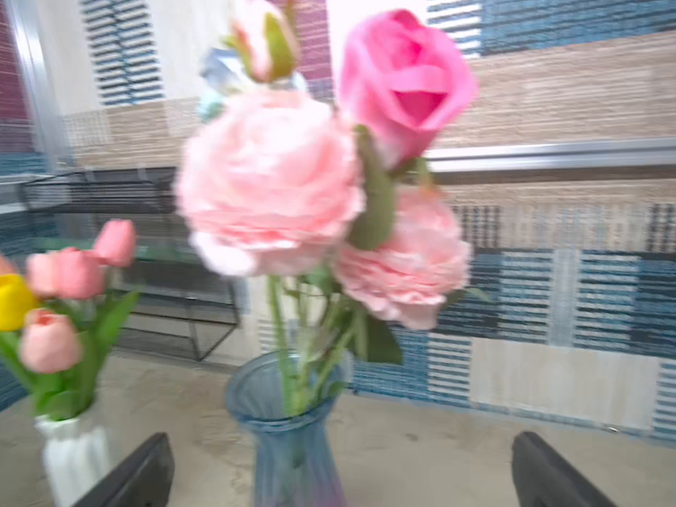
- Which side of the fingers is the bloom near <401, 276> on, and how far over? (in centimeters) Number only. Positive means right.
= +2.7
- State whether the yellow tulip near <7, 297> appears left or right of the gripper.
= left
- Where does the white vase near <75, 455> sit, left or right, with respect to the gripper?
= left
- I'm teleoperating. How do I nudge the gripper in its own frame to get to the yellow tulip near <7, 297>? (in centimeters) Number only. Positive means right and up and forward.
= -26.6, -7.1, +17.7
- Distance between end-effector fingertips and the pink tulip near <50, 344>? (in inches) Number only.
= 10.6
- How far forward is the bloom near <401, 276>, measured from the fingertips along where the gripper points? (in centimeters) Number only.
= 9.3
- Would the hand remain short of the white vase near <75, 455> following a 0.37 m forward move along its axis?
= nope
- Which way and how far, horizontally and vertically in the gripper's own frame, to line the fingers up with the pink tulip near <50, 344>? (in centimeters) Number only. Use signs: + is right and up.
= -21.2, -8.7
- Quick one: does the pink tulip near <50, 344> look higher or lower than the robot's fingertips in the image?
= higher
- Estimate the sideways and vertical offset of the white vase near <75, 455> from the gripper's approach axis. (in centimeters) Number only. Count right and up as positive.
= -26.3, -23.9
